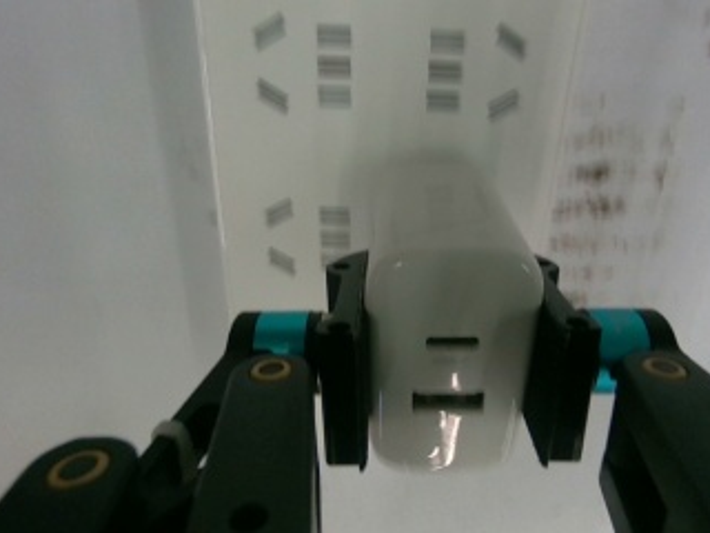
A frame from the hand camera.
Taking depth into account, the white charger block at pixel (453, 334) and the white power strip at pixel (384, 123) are 56 millimetres apart.
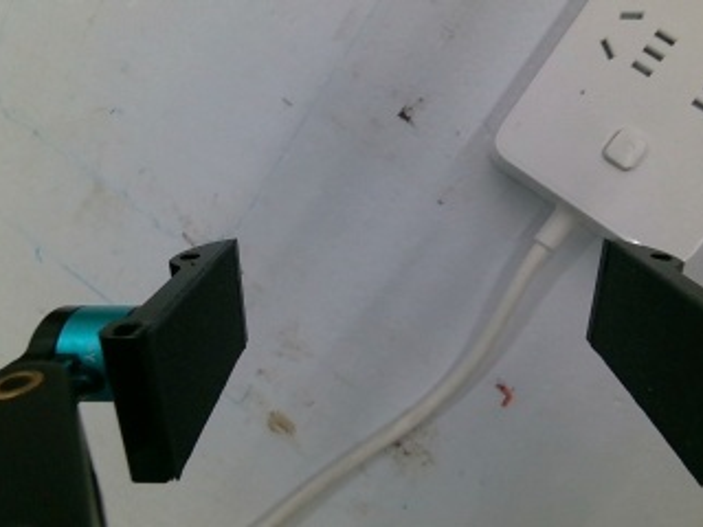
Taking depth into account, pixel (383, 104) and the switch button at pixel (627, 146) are 104 millimetres apart.
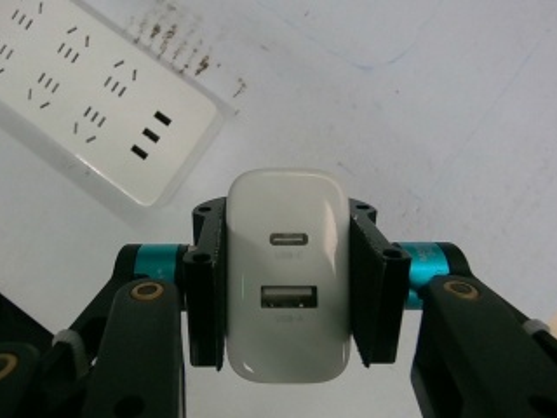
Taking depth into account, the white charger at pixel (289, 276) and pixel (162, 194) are 179 millimetres apart.
